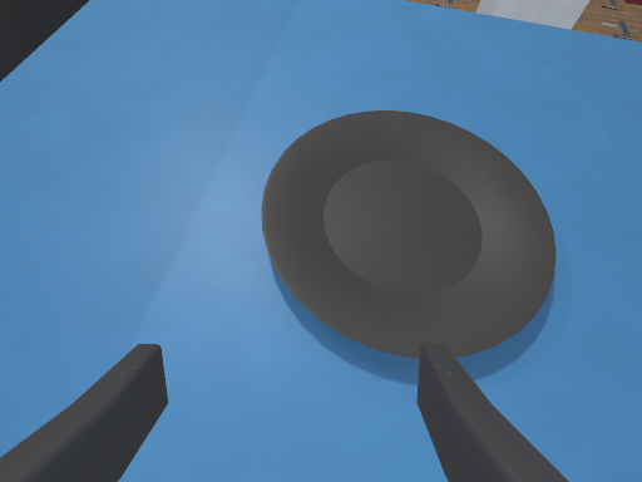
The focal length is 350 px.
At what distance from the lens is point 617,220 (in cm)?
30.1

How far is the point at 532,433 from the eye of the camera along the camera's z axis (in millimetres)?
214

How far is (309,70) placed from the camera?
14.90 inches

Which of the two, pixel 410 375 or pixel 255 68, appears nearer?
pixel 410 375

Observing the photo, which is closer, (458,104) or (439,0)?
(458,104)

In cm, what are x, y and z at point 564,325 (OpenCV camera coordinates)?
(17.3, 6.0, 25.0)

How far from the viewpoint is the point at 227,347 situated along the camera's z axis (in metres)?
0.228

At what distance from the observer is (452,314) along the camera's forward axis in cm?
23.7

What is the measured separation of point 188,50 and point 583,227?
0.423 meters

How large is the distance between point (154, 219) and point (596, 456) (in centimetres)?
33.3

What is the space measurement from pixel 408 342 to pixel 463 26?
1.371ft

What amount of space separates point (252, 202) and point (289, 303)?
0.091m

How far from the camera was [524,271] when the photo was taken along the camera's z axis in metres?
0.253

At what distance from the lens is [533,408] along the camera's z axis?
22.1 cm

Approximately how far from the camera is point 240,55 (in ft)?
1.261

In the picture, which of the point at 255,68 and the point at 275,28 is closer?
the point at 255,68

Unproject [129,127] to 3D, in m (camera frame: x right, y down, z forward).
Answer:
(-0.174, -0.103, 0.321)
